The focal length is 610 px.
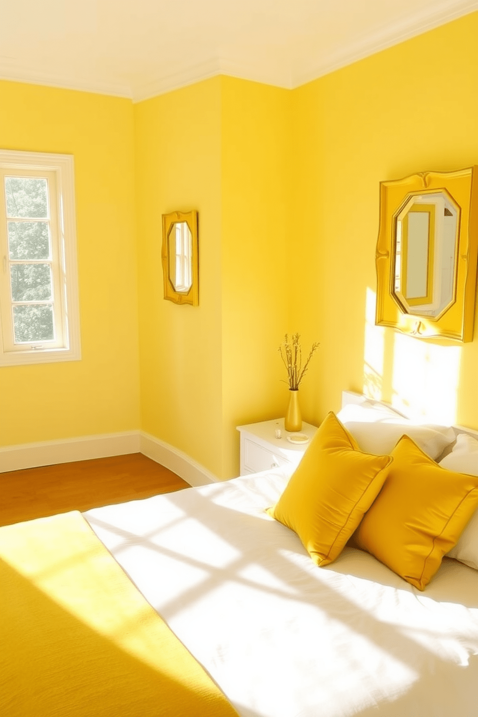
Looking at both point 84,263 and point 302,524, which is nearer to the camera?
point 302,524

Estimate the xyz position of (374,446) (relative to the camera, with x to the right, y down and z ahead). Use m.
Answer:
(0.56, 0.36, 2.51)

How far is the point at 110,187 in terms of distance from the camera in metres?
4.40

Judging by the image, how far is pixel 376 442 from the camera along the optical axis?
2523 mm

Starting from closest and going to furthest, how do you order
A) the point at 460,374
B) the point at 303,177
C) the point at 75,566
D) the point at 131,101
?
the point at 75,566 < the point at 460,374 < the point at 303,177 < the point at 131,101

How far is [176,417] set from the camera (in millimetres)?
4277

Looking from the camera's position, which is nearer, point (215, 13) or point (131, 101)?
point (215, 13)

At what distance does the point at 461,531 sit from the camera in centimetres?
203

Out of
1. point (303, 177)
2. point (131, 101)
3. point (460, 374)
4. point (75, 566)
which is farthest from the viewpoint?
point (131, 101)

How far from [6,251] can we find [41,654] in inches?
124

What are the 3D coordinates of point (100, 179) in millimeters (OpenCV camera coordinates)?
(-991, -1288, 4359)

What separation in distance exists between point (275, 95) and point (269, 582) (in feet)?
9.33

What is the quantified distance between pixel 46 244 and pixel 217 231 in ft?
4.74

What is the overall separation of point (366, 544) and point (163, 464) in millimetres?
2520

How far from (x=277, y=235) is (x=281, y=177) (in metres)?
0.35

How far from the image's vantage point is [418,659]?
5.34 ft

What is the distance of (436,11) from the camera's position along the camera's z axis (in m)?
2.69

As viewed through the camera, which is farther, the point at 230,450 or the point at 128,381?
the point at 128,381

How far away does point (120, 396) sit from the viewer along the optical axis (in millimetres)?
4680

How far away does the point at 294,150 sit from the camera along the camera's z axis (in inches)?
147

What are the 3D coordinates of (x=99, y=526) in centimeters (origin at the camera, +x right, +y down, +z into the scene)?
(-54, 66, 238)

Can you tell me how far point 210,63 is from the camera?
11.4ft

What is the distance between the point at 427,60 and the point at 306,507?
6.85 feet
